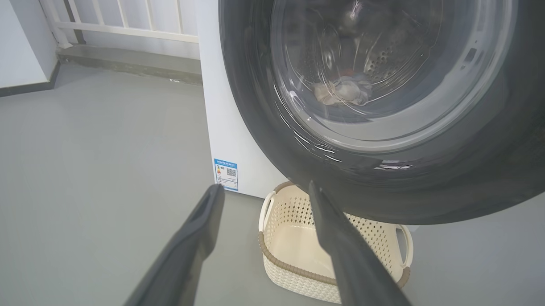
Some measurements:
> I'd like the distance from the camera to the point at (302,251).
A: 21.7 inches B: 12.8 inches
A
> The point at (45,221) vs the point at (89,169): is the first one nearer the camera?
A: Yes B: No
A
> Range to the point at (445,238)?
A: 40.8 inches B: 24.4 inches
B
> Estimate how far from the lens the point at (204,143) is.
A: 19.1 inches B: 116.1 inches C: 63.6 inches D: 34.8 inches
D
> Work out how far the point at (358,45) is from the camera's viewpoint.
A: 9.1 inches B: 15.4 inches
B
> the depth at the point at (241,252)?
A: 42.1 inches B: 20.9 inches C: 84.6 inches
B
